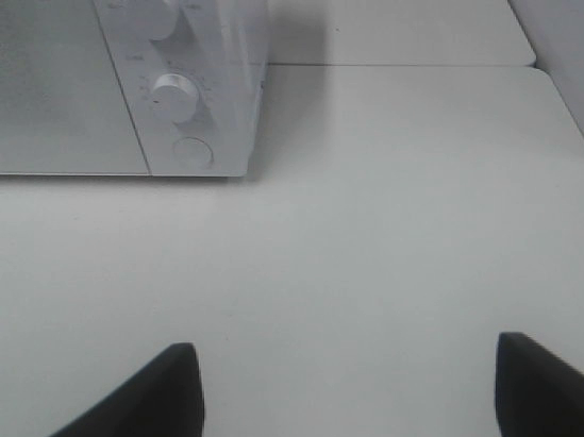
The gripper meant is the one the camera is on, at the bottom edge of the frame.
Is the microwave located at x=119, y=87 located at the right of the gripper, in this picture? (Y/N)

N

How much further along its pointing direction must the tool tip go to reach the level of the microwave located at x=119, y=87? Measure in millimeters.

367mm

